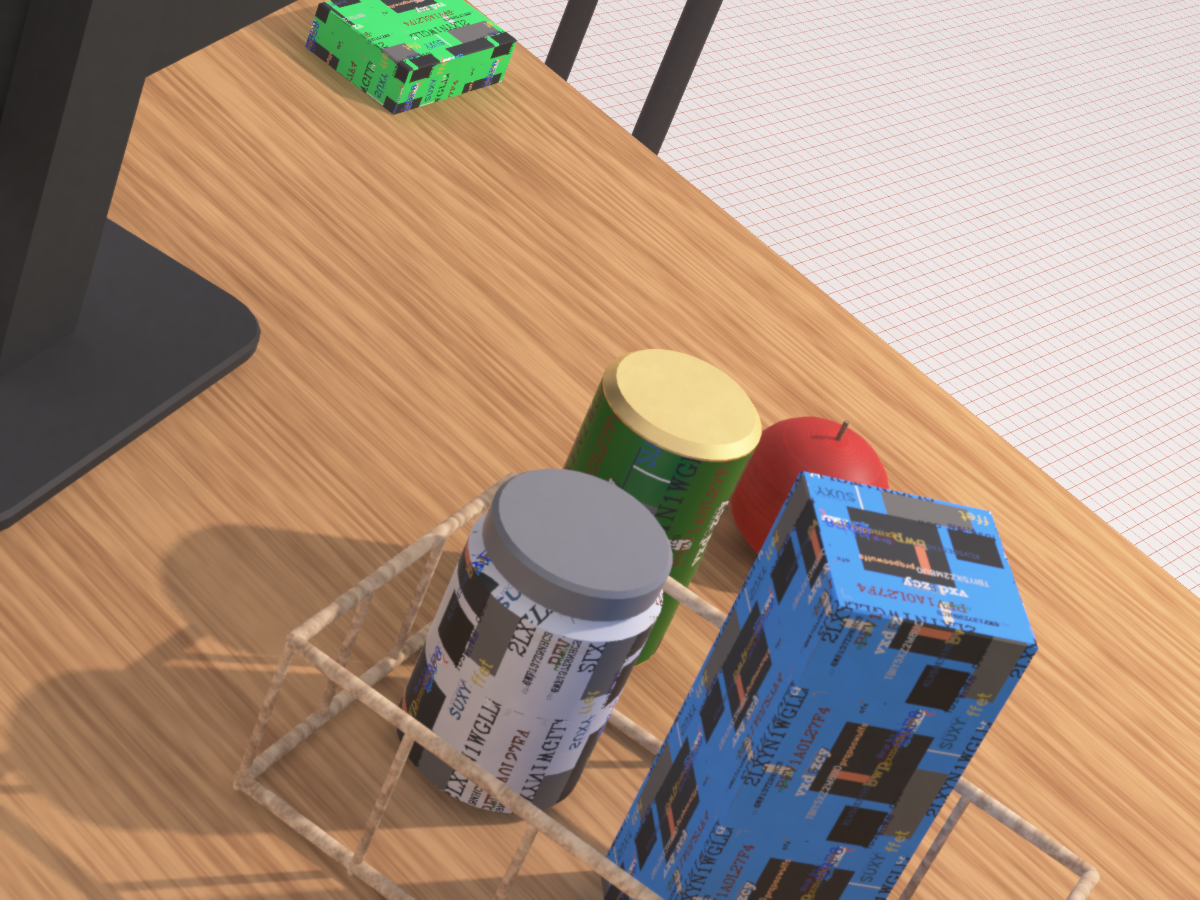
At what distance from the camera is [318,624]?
888 mm

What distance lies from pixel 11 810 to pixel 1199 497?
1.836 m

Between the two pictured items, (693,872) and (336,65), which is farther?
(336,65)

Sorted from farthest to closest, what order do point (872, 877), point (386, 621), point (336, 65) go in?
1. point (336, 65)
2. point (386, 621)
3. point (872, 877)

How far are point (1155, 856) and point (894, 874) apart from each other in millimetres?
243

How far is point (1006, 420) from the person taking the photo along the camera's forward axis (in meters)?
2.517

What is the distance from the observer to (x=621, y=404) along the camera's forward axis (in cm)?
97.7

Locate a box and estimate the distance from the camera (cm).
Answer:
[410,48], 133.2 cm

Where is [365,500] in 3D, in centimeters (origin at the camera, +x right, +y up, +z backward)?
(-9.9, -2.1, -107.5)

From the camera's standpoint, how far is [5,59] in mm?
956

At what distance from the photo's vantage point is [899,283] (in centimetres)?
265.6

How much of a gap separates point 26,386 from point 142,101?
26.1cm

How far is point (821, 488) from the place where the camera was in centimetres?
83.5

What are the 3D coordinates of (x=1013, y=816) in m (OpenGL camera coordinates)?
(0.152, -0.134, -0.936)

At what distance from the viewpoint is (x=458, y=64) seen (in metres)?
1.348

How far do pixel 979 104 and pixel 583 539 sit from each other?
7.367ft

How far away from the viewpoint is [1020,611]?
820 millimetres

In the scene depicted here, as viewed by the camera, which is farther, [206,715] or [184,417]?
[184,417]
